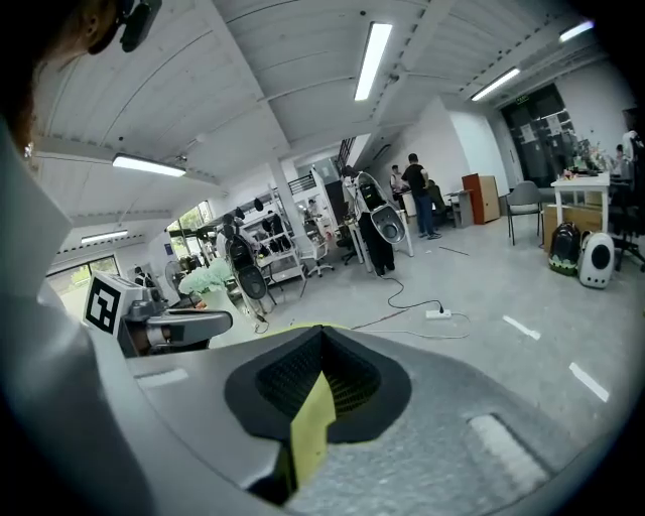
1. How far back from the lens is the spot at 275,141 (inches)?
100.7 inches
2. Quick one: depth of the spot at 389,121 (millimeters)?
2683 millimeters
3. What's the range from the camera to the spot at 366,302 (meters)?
1.580 meters
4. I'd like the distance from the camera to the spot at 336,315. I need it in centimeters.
155.8 centimeters
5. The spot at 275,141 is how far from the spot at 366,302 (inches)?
127.5 inches
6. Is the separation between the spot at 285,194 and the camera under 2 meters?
no
